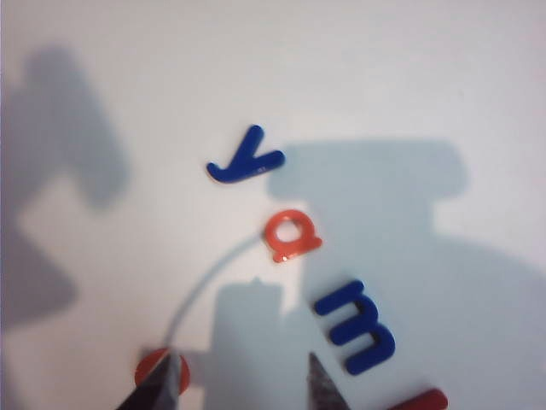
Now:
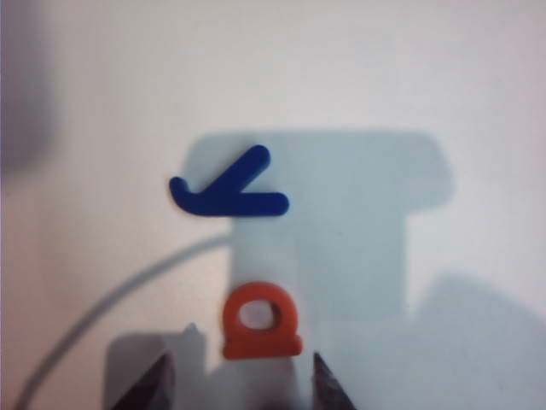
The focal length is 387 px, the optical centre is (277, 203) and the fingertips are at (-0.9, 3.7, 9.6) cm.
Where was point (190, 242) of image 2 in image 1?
[231, 201]
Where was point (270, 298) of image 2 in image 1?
[292, 218]
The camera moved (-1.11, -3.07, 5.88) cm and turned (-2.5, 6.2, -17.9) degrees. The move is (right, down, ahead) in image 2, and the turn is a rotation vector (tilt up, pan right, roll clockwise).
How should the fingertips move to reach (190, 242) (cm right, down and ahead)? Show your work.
Match in image 1: (231, 201)
Lens distortion: small
Without the rotation = (231, 201) rotated by (2.5, -6.2, 17.9) degrees = (194, 163)
Parallax in y = 163 − 242 = -79 px
Pixels from centre = 163 − 203 = -40 px
Depth = (focal length × move down − pixels from centre × move ahead) / parallax = (387 × (-3.07) − (-40) × 5.88) / (-79) = (-1188.09 − (-235.2)) / (-79) = -952.89 / (-79) = 12.1 cm
Right of the camera = (x − centre x) × depth / focal length = (190 − 277) × 12.1 / 387 = -2.7 cm
Down from the camera = (y − centre y) × depth / focal length = (242 − 203) × 12.1 / 387 = 1.2 cm
From the fingertips = (right, down, depth) − fingertips = (-2.7, 1.2, 12.1) − (-0.9, 3.7, 9.6) = (-1.8, -2.5, 2.5) cm
If I closed now, would that point be between the fingertips? no
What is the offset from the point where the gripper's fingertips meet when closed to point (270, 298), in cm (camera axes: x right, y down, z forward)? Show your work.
Match in image 1: (292, 218)
Lens distortion: small
Without the rotation = (292, 218) rotated by (2.5, -6.2, 17.9) degrees = (248, 199)
Parallax in y = 199 − 298 = -99 px
Pixels from centre = 199 − 203 = -4 px
Depth = (focal length × move down − pixels from centre × move ahead) / parallax = (387 × (-3.07) − (-4) × 5.88) / (-99) = (-1188.09 − (-23.52)) / (-99) = -1164.57 / (-99) = 11.8 cm
Right of the camera = (x − centre x) × depth / focal length = (270 − 277) × 11.8 / 387 = -0.2 cm
Down from the camera = (y − centre y) × depth / focal length = (298 − 203) × 11.8 / 387 = 2.9 cm
From the fingertips = (right, down, depth) − fingertips = (-0.2, 2.9, 11.8) − (-0.9, 3.7, 9.6) = (0.7, -0.8, 2.2) cm
If I closed now, would that point be between the fingertips? no
